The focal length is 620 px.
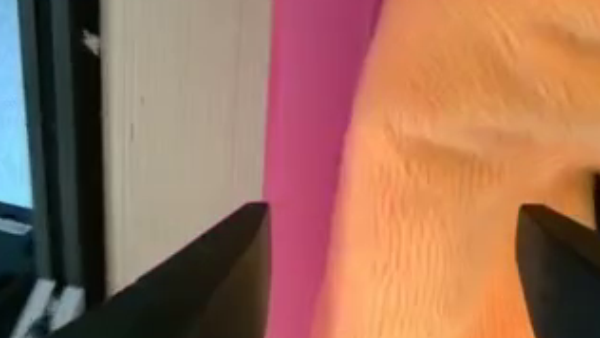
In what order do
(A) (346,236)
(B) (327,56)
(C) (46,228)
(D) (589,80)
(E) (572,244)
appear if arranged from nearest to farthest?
(E) (572,244) → (D) (589,80) → (A) (346,236) → (B) (327,56) → (C) (46,228)

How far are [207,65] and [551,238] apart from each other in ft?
0.426

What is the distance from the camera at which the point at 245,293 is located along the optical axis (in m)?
0.086

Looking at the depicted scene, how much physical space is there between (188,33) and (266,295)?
0.390 feet

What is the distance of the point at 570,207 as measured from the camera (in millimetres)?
142

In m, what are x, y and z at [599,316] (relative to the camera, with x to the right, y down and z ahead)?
(0.041, 0.020, 0.083)

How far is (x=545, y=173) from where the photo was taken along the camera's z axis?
129 mm

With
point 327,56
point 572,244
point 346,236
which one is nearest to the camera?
point 572,244

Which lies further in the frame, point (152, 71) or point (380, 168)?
point (152, 71)

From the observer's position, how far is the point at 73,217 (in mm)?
221

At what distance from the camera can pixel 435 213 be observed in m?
0.129

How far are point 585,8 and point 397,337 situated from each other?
0.081 meters

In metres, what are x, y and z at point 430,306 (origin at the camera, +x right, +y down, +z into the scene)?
(0.029, 0.030, 0.137)

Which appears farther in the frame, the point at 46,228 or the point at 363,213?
the point at 46,228

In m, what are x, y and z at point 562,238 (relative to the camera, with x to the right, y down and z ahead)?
(0.040, 0.010, 0.091)

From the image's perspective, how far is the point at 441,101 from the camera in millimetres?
119

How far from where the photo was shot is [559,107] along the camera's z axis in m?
0.116

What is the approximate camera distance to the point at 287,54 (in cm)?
18.4

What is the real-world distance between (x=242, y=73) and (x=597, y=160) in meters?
0.108

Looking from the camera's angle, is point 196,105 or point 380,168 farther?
point 196,105

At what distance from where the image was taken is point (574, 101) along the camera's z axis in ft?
0.380

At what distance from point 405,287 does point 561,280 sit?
0.152 feet

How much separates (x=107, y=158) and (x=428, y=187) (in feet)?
0.434
